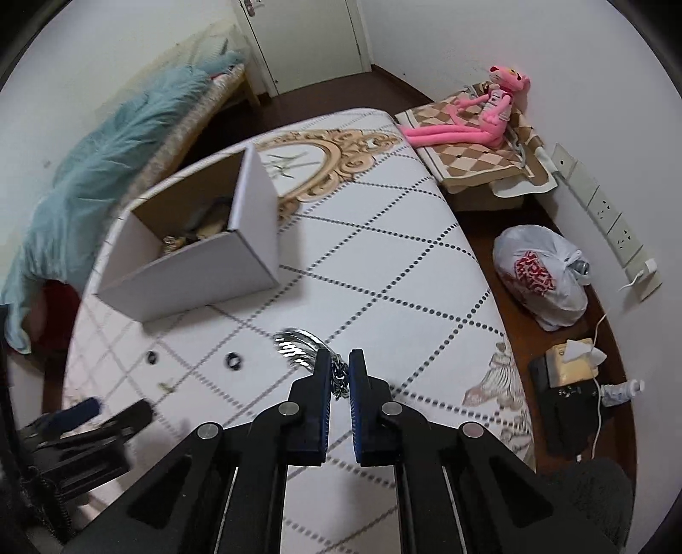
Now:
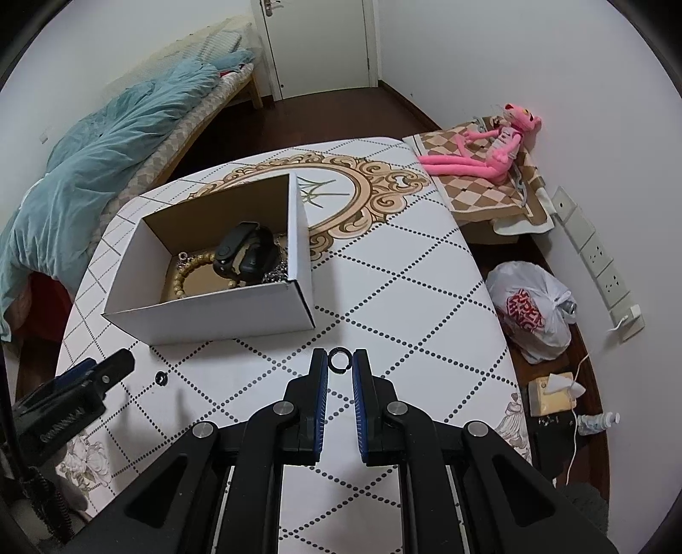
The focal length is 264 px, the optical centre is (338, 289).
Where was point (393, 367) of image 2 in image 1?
[354, 317]
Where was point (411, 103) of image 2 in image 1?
[405, 83]
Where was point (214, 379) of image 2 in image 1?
[190, 344]
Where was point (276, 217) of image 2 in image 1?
hidden
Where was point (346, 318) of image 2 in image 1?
[308, 272]
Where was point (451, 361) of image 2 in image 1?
[419, 308]
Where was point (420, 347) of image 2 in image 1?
[384, 295]
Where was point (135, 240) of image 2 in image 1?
[124, 230]
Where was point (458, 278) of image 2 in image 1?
[428, 224]
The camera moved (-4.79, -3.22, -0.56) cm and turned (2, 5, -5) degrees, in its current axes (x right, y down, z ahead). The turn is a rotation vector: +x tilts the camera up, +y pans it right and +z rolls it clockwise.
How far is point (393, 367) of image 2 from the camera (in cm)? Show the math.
In image 1: (354, 317)
Lens distortion: small
With the camera's turn undone = (354, 317) rotated by (-2, -5, 5) degrees = (328, 327)
Shift in x = 328 - 393 = -65 px
Pixels from centre = 328 - 338 = -10 px
Depth = (focal length * move right - pixels from centre * move ahead) / shift = (264 * (-4.79) - (-10) * (-0.56)) / (-65) = (-1264.56 - 5.6) / (-65) = -1270.16 / (-65) = 19.5 cm
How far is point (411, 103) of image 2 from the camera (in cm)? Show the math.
In image 1: (405, 83)
Lens distortion: too large to triangulate
Depth: about 137.7 cm
